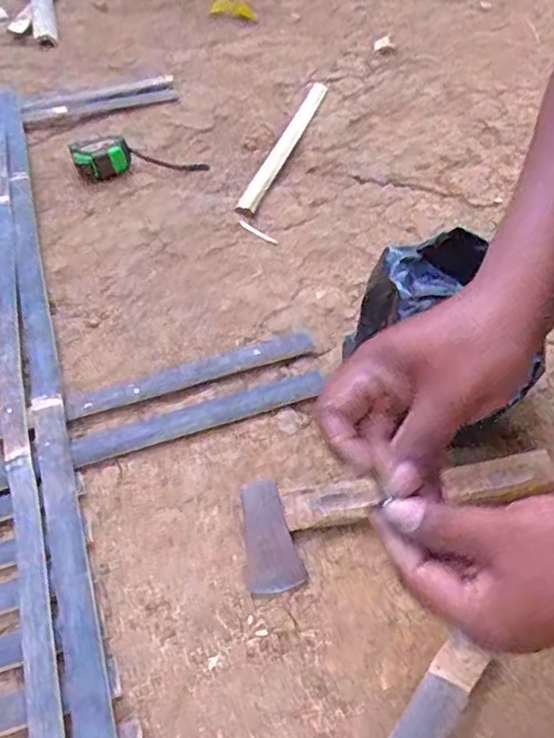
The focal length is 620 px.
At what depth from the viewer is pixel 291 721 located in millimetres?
419

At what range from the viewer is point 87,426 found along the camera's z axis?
1.923 feet

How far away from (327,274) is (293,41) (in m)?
0.712

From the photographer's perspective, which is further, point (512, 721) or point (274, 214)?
point (274, 214)

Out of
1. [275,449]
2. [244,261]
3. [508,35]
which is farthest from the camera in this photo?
[508,35]

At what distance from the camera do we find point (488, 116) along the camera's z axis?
3.514 feet

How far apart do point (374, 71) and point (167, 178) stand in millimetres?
476

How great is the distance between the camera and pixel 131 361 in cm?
64.5

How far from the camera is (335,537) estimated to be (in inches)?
19.96

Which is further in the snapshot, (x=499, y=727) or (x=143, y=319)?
(x=143, y=319)

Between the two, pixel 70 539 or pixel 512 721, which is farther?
pixel 70 539

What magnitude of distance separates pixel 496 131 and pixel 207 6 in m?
0.723

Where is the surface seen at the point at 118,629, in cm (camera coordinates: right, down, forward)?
(-11.9, 19.5, 45.8)

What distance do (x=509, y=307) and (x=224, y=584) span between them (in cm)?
30.0

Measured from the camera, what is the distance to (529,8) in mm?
1411

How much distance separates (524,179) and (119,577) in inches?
15.88

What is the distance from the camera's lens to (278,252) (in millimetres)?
804

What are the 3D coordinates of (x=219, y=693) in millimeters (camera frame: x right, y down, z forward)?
(-41, 230, 431)

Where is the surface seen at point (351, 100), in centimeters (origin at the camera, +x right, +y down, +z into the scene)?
(12.4, -44.3, 105.9)

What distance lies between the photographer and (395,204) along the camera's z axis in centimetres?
88.3

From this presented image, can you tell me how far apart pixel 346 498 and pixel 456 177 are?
0.618 metres

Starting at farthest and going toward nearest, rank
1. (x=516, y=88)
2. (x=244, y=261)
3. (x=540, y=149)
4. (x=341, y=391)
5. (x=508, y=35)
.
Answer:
(x=508, y=35), (x=516, y=88), (x=244, y=261), (x=540, y=149), (x=341, y=391)

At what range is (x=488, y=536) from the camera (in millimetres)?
296
